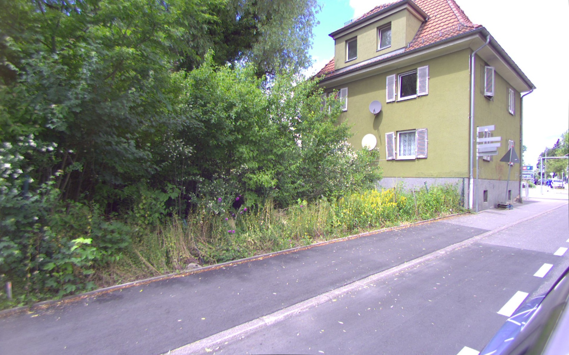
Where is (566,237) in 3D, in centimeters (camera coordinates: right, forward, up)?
(722, 743, -154)

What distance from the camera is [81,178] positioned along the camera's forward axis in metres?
5.19

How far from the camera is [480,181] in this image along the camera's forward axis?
12.7 m

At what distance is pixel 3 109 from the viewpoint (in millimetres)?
3519

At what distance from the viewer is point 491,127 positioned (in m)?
11.4

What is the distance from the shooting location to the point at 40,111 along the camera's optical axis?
3378mm

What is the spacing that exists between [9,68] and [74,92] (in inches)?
27.8

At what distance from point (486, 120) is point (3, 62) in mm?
15763

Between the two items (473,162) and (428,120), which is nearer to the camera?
(473,162)

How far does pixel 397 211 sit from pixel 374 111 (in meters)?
7.36

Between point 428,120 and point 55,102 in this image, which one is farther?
point 428,120

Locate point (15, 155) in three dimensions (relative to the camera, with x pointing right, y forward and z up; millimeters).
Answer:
(-3448, 3823, 234)

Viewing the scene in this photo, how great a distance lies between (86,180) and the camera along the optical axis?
17.3ft

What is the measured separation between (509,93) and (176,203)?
17.8 meters

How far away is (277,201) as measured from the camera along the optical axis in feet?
24.8

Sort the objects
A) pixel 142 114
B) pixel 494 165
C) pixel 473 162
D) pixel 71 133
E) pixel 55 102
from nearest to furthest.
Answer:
1. pixel 55 102
2. pixel 71 133
3. pixel 142 114
4. pixel 473 162
5. pixel 494 165

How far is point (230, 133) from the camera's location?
22.4 feet

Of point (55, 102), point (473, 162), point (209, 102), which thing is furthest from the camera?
point (473, 162)

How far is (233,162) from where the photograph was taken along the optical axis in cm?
644

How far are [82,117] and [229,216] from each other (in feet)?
11.4

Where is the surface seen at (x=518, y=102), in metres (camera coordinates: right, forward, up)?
(13.68, 16.91, 3.98)

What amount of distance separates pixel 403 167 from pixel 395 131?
1747mm
